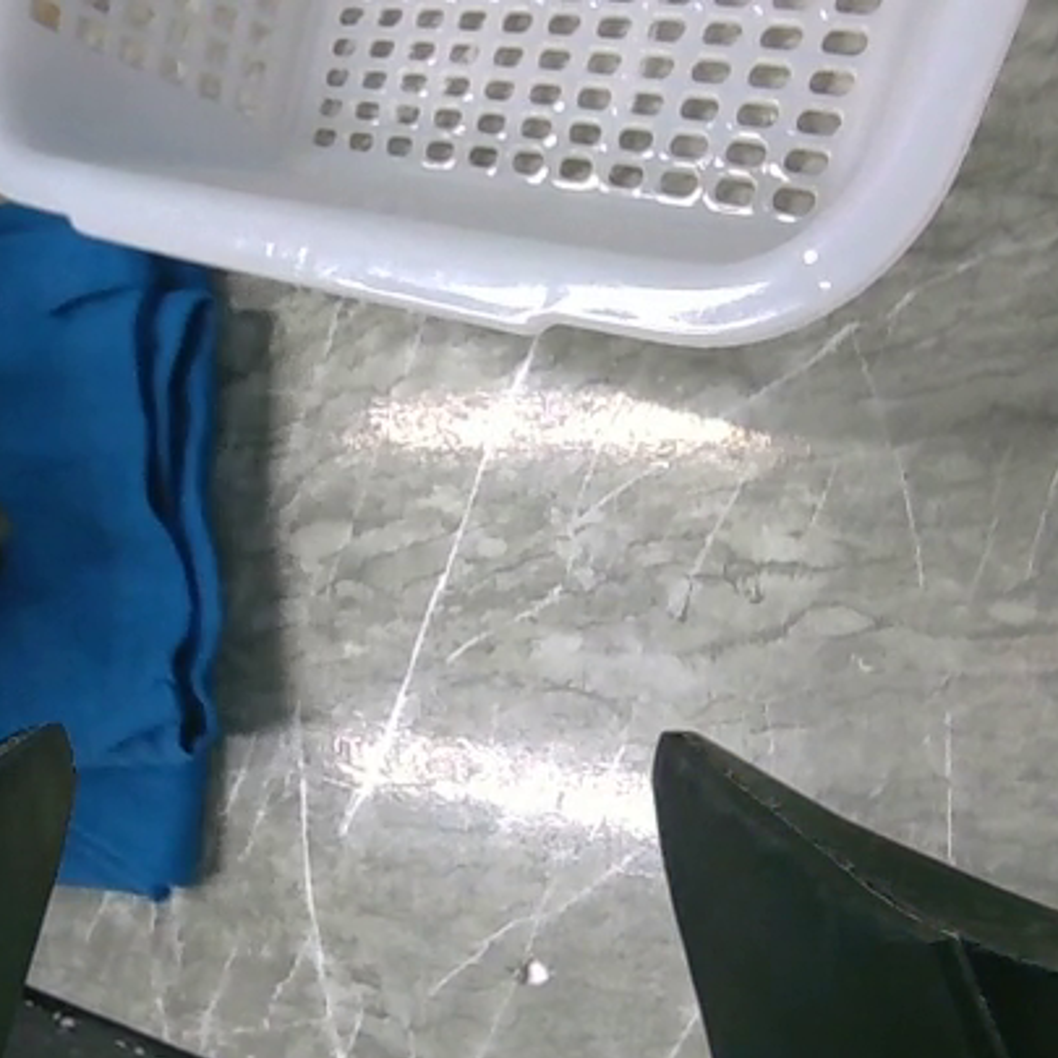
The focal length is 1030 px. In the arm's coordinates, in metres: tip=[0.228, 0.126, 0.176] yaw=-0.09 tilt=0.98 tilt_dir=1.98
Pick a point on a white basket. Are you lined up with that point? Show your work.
White basket: at (683, 171)
Going straight down, the gripper lands at: (726, 660)
Offset right in the picture ≈ -0.012 m
Offset up in the picture ≈ 0.132 m
Picture right, in the arm's axes = (cos(yaw), sin(yaw)) = (cos(-0.09), sin(-0.09)) = (0.996, -0.090)
Picture up, in the arm's axes = (-sin(yaw), cos(yaw)) = (0.090, 0.996)
Move = offset right · picture right + offset up · picture up = -0.012 · (0.996, -0.090) + 0.132 · (0.090, 0.996) = (0.000, 0.133) m
Target = tip + move = (0.228, 0.126) + (0.000, 0.133) = (0.228, 0.259) m
Length of the move = √(0.000² + 0.133²) = 0.133 m
Lined up (within 0.02 m)? 0.133 ≥ 0.02, so no
